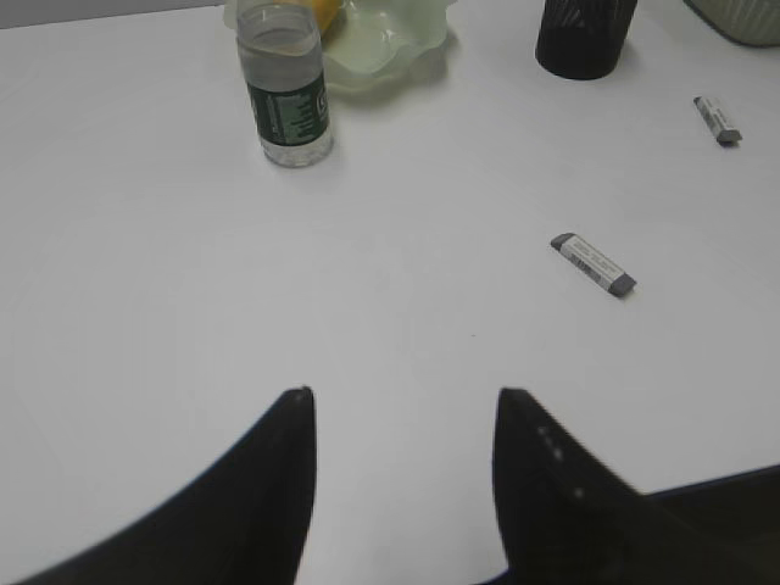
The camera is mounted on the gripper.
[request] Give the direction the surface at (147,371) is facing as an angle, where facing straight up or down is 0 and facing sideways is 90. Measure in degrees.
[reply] Approx. 0°.
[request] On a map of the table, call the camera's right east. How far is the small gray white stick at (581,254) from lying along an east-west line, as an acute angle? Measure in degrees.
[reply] Approx. 52°.
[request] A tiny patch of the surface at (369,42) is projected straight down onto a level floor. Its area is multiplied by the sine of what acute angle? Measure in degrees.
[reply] Approx. 89°.
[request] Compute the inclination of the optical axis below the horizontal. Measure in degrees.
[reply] Approx. 55°.
